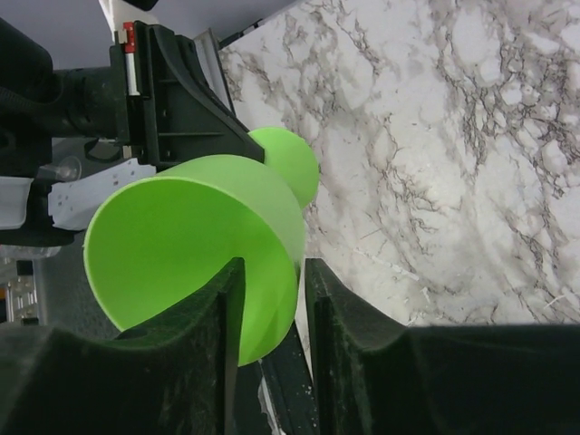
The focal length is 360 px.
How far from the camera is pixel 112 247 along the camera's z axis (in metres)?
0.143

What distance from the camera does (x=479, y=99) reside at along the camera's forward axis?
44.7cm

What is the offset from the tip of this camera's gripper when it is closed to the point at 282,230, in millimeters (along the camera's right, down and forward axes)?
(3, -14, -23)

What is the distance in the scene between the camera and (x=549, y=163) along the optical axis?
0.408 metres

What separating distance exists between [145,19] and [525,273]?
0.451 metres

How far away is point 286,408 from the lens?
47.3 centimetres

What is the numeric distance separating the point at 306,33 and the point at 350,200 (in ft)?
0.916

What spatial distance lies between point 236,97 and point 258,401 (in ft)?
1.521

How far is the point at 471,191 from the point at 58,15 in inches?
24.87

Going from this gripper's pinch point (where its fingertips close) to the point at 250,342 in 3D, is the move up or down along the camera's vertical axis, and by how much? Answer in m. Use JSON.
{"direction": "down", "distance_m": 0.034}

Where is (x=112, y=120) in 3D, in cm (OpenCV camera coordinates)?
(-13.9, -7.6, 27.5)

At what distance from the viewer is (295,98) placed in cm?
54.4

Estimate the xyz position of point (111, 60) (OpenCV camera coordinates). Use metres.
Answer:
(-0.127, -0.112, 0.250)

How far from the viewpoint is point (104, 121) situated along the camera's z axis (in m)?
0.276

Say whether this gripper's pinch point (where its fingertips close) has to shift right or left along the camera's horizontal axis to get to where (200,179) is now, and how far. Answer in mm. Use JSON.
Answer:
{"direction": "left", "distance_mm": 24}

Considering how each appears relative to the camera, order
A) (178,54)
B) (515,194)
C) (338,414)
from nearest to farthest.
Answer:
(338,414) < (178,54) < (515,194)

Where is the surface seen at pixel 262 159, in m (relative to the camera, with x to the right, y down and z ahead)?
(-0.022, -0.046, 0.271)

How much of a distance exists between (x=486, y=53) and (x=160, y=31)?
0.406 metres

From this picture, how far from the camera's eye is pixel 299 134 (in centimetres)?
53.3

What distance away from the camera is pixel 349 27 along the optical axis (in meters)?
0.530

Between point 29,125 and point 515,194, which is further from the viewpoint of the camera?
point 515,194

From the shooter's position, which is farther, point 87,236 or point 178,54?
point 178,54

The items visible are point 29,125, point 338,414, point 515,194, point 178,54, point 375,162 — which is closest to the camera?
point 338,414

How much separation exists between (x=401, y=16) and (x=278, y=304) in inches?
19.90

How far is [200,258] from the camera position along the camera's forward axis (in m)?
0.179

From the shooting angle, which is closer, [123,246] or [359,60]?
[123,246]

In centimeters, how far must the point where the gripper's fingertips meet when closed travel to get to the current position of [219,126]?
15.6
